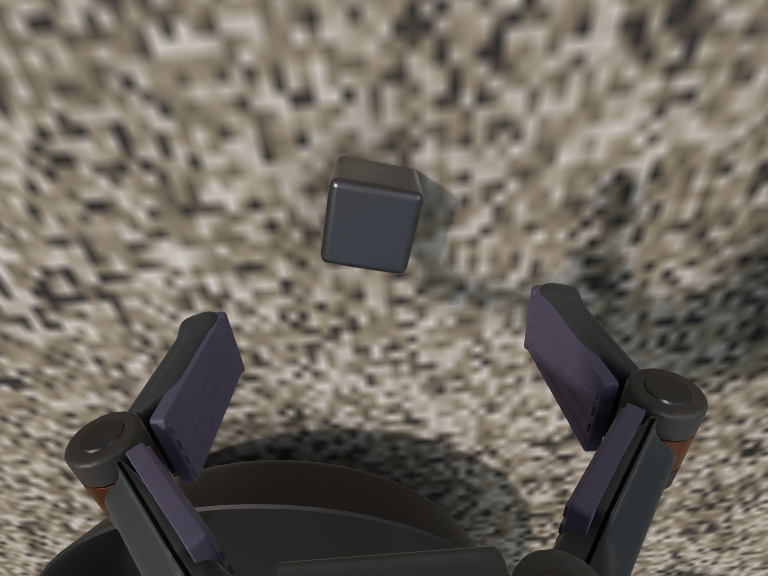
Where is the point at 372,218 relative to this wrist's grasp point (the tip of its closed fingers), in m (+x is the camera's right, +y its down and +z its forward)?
(-0.005, -0.049, 0.077)

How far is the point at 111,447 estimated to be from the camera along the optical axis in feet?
0.281

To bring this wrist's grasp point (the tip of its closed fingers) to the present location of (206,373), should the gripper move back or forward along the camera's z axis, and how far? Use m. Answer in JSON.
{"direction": "back", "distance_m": 0.022}

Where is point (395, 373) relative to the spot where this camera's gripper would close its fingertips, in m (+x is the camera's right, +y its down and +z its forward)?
(0.011, 0.058, 0.204)

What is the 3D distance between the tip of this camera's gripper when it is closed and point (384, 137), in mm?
145

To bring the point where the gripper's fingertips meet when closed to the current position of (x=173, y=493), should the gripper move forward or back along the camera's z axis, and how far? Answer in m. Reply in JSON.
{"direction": "back", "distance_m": 0.059}

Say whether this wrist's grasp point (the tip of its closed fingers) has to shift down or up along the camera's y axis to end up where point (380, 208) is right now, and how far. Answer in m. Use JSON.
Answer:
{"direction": "up", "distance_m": 0.054}

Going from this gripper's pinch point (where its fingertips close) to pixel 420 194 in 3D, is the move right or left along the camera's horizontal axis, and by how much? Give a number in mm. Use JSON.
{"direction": "right", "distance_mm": 20}

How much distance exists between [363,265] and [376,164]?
6.0 cm

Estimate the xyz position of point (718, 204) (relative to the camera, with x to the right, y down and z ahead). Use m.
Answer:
(0.218, -0.054, 0.266)

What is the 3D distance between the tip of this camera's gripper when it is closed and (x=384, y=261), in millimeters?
95

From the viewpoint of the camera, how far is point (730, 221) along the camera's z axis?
27.2cm

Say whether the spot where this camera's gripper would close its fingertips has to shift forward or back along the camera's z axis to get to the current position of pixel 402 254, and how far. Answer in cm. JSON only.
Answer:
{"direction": "forward", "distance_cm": 8.9}

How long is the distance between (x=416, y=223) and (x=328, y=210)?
0.153 feet

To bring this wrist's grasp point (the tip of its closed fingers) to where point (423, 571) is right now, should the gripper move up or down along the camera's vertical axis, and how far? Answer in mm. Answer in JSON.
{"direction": "down", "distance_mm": 25}

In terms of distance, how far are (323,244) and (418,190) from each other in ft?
0.192

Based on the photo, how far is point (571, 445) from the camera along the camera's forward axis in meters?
0.395

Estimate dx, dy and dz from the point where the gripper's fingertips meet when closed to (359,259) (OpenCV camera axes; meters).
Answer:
(-0.013, -0.029, 0.090)

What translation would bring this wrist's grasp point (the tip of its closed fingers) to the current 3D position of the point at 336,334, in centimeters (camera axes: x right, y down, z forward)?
(-3.6, 2.3, 18.1)

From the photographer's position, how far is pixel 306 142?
9.46 inches
